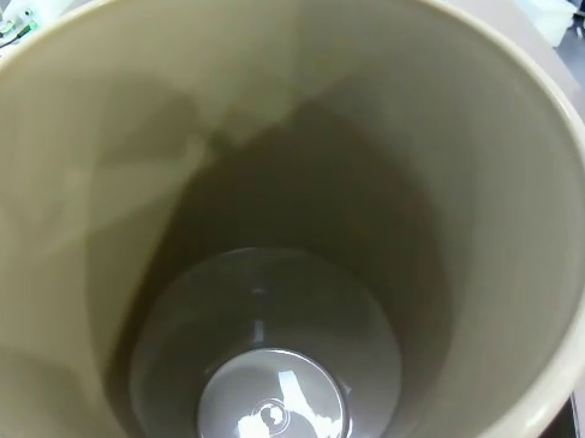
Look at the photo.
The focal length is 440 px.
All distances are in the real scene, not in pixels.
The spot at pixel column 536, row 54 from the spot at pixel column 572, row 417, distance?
roughly 0.358 meters

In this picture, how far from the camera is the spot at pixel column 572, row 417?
roughly 0.145 meters

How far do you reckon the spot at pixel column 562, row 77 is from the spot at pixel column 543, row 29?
roughly 2.192 meters

